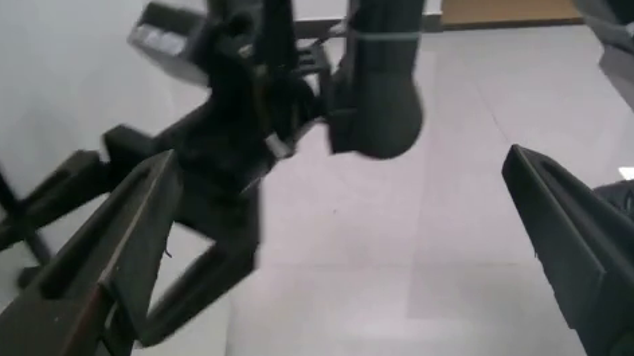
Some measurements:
Ranking the surface at (602, 293) and the surface at (192, 160) by distance from the camera, which comes out farther?

The surface at (192, 160).

What distance is there between the surface at (567, 204) and the surface at (230, 121)? Write numbers in words.

Eighteen centimetres.

Depth estimate for the surface at (157, 178), please. Write numbers in words.

Eleven centimetres.

Compare the depth of the surface at (230, 121) and the surface at (188, 288). Which is farther?

The surface at (230, 121).

